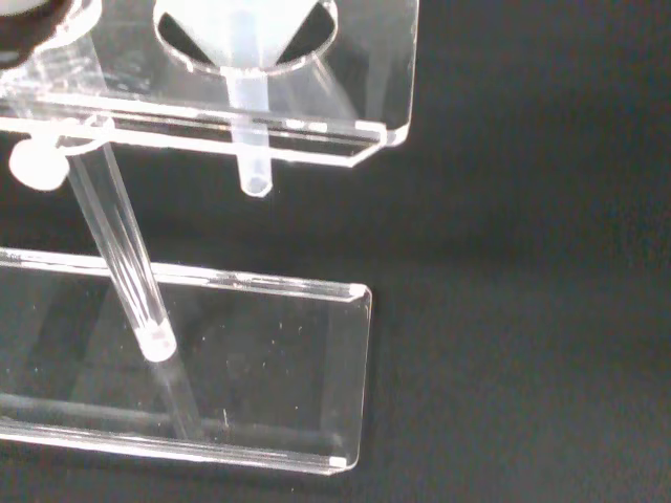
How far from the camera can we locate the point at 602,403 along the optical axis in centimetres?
30.5

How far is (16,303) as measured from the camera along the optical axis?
0.323 m

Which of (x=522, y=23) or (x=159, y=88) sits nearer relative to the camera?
(x=159, y=88)

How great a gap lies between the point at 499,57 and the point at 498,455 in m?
0.301

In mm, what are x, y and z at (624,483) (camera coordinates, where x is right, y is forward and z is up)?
(125, 282, -101)

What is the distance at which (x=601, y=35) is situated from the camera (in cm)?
49.2

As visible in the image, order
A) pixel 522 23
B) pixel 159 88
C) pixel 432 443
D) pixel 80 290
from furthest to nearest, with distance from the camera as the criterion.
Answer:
1. pixel 522 23
2. pixel 80 290
3. pixel 432 443
4. pixel 159 88

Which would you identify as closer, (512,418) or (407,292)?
(512,418)

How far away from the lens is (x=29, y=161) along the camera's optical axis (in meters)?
0.170

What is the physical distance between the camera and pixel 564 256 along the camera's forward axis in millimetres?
359

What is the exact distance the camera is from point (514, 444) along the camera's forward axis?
0.952ft

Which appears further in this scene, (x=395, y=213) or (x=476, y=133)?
(x=476, y=133)

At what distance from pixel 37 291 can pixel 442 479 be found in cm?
21.9

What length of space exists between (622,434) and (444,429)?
0.082 m

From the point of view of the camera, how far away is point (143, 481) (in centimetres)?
27.4

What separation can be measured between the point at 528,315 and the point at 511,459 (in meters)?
0.079

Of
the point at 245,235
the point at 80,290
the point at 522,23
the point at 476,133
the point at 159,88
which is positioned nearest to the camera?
the point at 159,88

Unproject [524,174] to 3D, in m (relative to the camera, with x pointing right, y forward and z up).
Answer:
(0.115, 0.397, 0.048)

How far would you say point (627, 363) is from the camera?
1.046 ft

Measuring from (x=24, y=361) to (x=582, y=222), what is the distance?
30.5cm

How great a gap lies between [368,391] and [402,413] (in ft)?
0.061

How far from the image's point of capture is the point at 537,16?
19.87 inches

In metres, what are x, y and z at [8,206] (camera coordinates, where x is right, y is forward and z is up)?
(-0.186, 0.365, 0.026)
